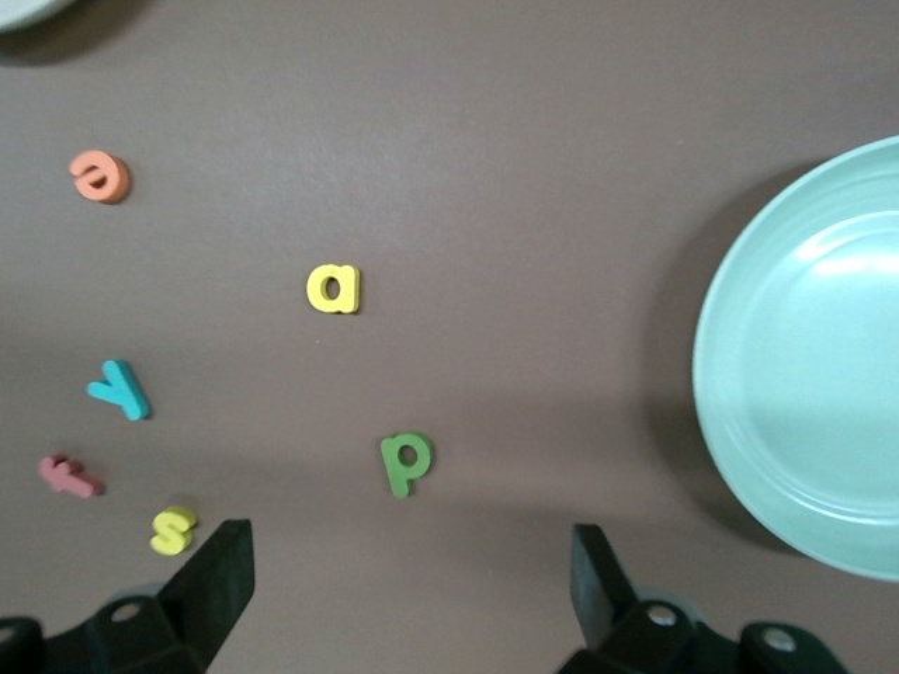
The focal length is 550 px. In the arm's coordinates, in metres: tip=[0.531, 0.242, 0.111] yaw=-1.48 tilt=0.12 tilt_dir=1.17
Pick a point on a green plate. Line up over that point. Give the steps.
Green plate: pixel (806, 407)
Where the gripper would land: (454, 438)
Error right in the image ≈ 0.172 m
Error up in the image ≈ 0.018 m
Image right, in the arm's axes = (cos(yaw), sin(yaw)) = (cos(-1.48), sin(-1.48)) = (0.091, -0.996)
Image up, in the arm's axes = (-sin(yaw), cos(yaw)) = (0.996, 0.091)
Move = error right · image right + error up · image up = 0.172 · (0.091, -0.996) + 0.018 · (0.996, 0.091) = (0.034, -0.170) m
Goal = tip + move = (0.531, 0.242) + (0.034, -0.170) = (0.565, 0.072) m
Distance to move = √(0.034² + (-0.170)²) = 0.173 m
Lined up to begin with (within 0.02 m)? 0.173 ≥ 0.02, so no
